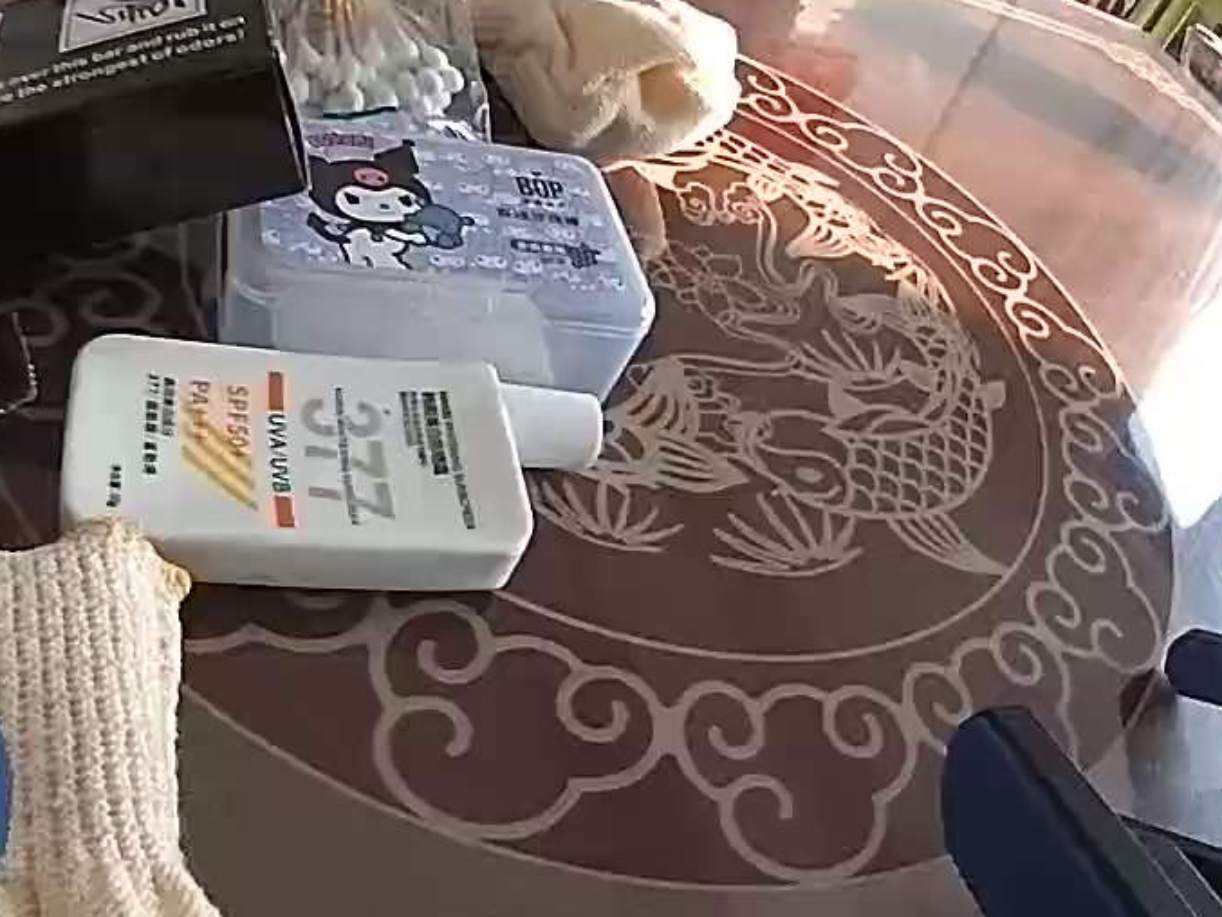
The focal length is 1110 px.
**Question:** Were the white bottle @ (298,472) swapped with the knitted pouch, would the white bottle @ (298,472) move toward the right side of the frame?
A: no
B: yes
**Answer:** A

**Question:** Of the two upright gridlines in a rule-of-thirds overlay, which one, right or left, is closer to the knitted pouch?
A: right
B: left
**Answer:** B

**Question:** With a dark bar growing down from the image's top, would the white bottle @ (298,472) stay uncovered longer than the knitted pouch?
A: yes
B: no
**Answer:** B

**Question:** Using a camera frame where z increases straight out from the lens, is the z value of the white bottle @ (298,472) smaller than that of the knitted pouch?
A: yes
B: no
**Answer:** B

**Question:** If I tell someone to run a cable straight from the camera to one object, which needs more cable, the white bottle @ (298,472) or the knitted pouch?
A: the knitted pouch
B: the white bottle
**Answer:** B

